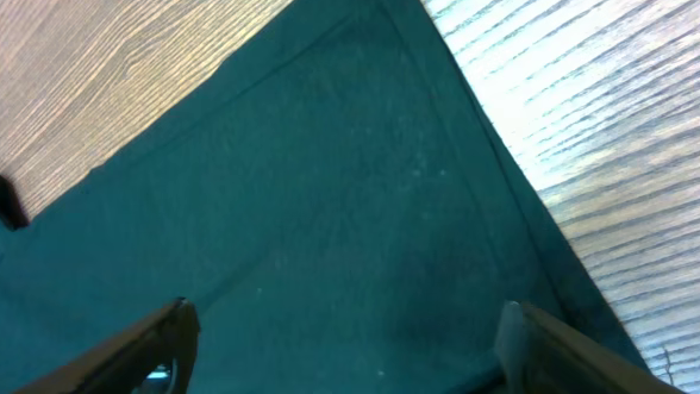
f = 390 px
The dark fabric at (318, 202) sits 14.4 cm from the gripper's fingertips.
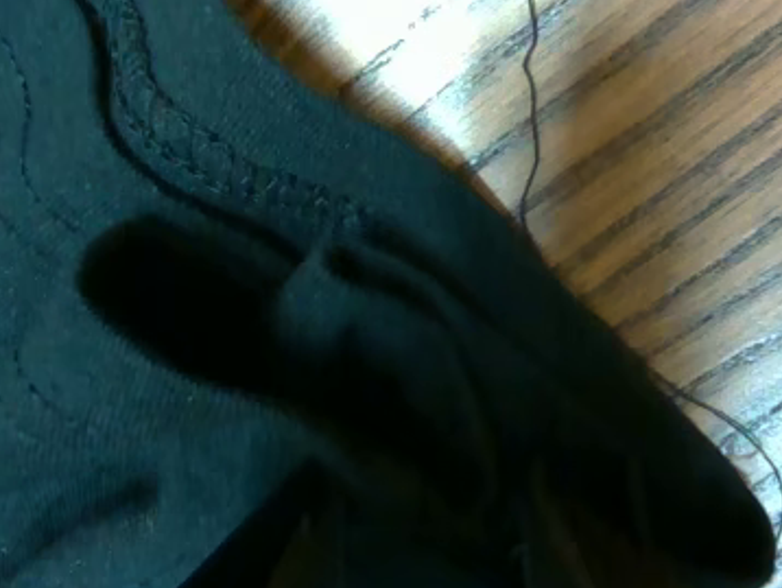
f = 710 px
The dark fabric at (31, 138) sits 7.2 cm from the gripper's fingertips.
